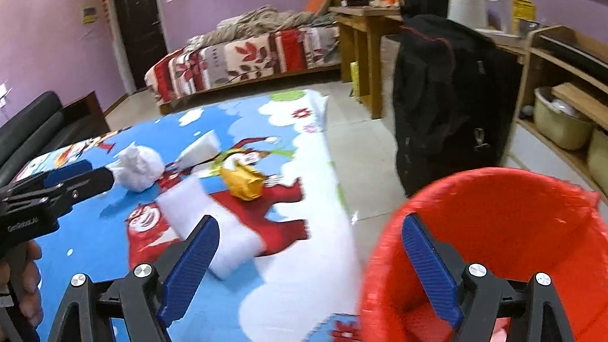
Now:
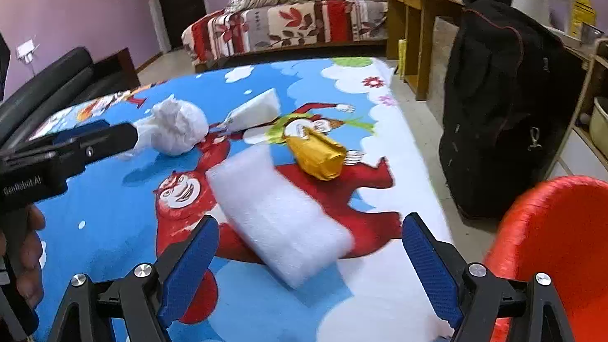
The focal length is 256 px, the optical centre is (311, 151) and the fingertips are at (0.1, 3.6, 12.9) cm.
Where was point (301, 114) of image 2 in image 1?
[237, 149]
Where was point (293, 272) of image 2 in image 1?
[220, 268]
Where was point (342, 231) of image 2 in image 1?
[256, 237]
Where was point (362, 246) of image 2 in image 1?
[272, 247]
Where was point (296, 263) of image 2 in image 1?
[222, 262]
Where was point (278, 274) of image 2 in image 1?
[211, 270]
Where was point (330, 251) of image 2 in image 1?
[247, 252]
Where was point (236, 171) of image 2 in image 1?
[175, 199]
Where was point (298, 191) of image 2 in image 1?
[226, 210]
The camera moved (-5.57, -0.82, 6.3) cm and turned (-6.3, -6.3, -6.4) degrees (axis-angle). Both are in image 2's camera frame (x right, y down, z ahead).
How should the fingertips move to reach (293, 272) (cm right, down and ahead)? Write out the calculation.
In image 1: (220, 268)
Lens distortion: too large to triangulate
Estimated depth ≈ 14.4 cm
Right of the camera ≈ -1.1 cm
Down from the camera ≈ 7.4 cm
Offset = (right, down, depth) − fingertips = (-1.1, 7.4, 14.4) − (0.1, 3.6, 12.9) = (-1.2, 3.8, 1.5) cm
Between the fingers? no
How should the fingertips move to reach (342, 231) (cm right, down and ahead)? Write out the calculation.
In image 1: (256, 237)
Lens distortion: too large to triangulate
Estimated depth ≈ 16.2 cm
Right of the camera ≈ 2.0 cm
Down from the camera ≈ 5.3 cm
Offset = (right, down, depth) − fingertips = (2.0, 5.3, 16.2) − (0.1, 3.6, 12.9) = (1.9, 1.7, 3.3) cm
Between the fingers? no
